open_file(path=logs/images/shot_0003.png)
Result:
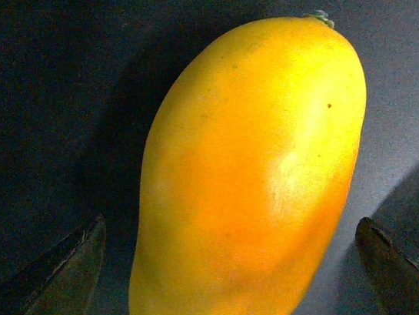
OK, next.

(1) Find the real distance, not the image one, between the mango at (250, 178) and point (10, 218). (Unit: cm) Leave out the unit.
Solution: 12.2
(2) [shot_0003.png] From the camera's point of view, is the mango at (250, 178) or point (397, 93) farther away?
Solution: point (397, 93)
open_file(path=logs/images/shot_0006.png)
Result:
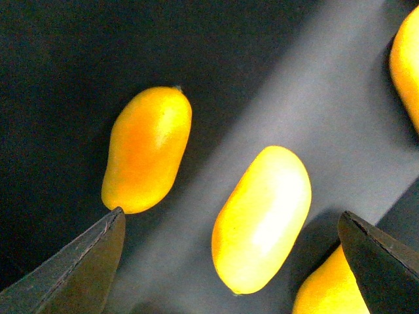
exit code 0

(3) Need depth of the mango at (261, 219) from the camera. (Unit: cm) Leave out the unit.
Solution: 18.6
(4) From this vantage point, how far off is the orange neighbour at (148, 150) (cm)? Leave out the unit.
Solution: 20.5
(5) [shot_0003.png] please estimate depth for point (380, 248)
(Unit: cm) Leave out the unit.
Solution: 8.7
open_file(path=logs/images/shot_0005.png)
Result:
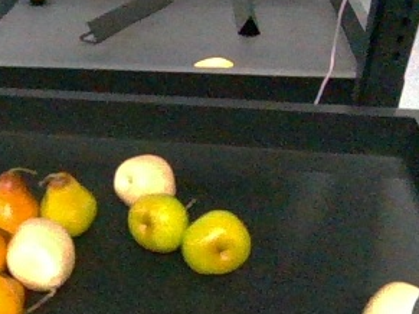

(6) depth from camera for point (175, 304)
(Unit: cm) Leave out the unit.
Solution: 64.5
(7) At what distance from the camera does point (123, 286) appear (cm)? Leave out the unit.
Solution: 66.0
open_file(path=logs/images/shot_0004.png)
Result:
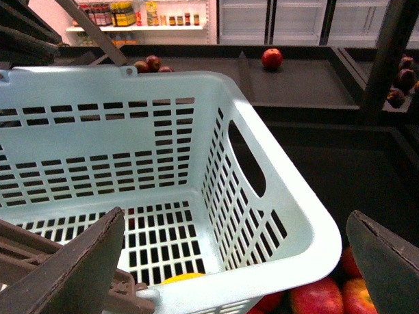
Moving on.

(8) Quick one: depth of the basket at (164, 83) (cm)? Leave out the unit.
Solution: 34.1
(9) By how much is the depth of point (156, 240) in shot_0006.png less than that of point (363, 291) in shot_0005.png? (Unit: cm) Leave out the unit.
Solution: 43.7
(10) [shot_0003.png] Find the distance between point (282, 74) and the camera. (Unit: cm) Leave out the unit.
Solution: 7.1
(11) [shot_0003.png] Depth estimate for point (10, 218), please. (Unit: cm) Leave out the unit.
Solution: 13.7
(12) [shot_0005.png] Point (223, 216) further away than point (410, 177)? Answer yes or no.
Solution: No.
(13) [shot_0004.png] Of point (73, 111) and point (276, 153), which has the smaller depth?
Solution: point (276, 153)
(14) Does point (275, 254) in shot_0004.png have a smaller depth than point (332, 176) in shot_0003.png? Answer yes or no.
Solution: No.
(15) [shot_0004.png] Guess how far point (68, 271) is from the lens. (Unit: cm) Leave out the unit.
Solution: 6.8
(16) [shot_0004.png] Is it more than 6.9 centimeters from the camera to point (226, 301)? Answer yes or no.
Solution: Yes.
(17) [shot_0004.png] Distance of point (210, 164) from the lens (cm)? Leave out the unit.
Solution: 38.3
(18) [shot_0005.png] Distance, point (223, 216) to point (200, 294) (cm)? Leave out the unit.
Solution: 9.5
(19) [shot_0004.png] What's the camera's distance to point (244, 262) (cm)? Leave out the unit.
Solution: 28.6
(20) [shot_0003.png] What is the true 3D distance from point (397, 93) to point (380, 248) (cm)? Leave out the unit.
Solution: 6.0
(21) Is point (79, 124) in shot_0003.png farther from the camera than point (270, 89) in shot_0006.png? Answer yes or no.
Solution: No.
